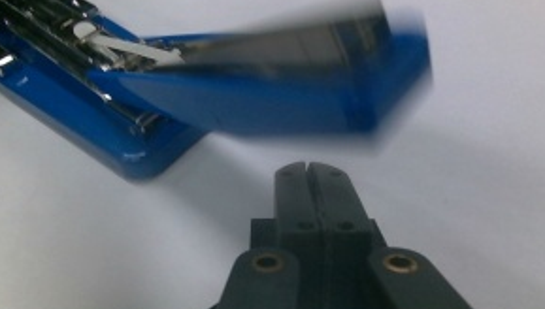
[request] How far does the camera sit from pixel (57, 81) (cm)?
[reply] Its depth is about 16.6cm.
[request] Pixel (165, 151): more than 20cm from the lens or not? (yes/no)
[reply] No
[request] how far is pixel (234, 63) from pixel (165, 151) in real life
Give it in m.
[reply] Roughly 0.075m.
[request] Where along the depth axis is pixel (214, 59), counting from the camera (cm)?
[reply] Pixel (214, 59) sits about 8.3cm away.
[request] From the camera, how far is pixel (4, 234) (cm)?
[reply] It's about 13.7cm away.
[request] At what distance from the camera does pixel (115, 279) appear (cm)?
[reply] Close to 12.4cm.
